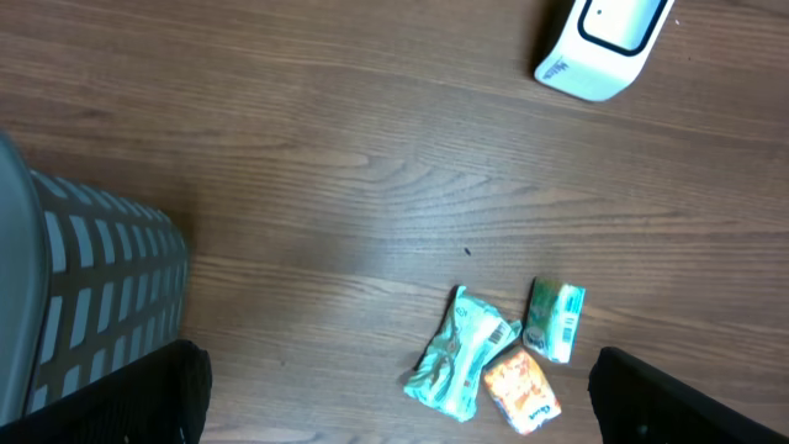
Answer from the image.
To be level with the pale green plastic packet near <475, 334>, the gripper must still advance 23.6 cm.
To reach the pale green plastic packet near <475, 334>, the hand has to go right.
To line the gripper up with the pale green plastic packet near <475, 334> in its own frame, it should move 7.8 cm to the right and 20.1 cm down.
